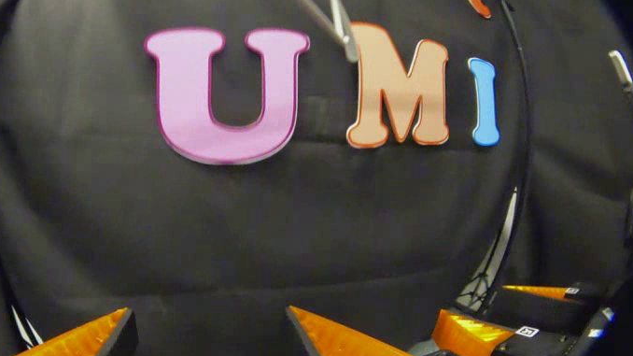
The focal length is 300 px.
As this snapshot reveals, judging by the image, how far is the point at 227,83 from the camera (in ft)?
1.613

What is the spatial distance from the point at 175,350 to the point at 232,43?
69.8 centimetres

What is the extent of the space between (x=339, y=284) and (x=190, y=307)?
1.027 feet

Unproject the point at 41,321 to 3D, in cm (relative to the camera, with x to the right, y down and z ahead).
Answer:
(-50.3, 34.6, 33.4)

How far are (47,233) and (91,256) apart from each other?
0.102 m

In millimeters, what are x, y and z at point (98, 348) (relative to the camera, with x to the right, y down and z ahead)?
(-81, 84, 80)

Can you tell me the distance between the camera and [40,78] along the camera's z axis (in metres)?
0.325

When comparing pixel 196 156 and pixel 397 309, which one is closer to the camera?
pixel 196 156

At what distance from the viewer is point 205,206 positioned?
1.622ft

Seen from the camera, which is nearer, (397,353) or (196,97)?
(397,353)

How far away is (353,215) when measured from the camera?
61.6cm

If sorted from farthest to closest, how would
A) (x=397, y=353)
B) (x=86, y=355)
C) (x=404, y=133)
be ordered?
(x=404, y=133)
(x=397, y=353)
(x=86, y=355)

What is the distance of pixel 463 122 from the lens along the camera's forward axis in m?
0.681

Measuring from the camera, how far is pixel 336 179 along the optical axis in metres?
0.594

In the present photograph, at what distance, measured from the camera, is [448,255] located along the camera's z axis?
2.119 ft

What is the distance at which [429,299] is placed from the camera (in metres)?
0.646

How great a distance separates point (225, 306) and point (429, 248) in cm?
46.5

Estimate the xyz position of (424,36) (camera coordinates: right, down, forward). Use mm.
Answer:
(287, -359, 606)

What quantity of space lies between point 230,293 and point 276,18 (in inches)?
23.89

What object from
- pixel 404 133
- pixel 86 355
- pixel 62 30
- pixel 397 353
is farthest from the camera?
pixel 404 133

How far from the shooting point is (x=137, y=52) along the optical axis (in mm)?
413

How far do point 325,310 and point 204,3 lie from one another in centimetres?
74.7

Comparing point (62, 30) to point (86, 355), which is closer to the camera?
point (86, 355)
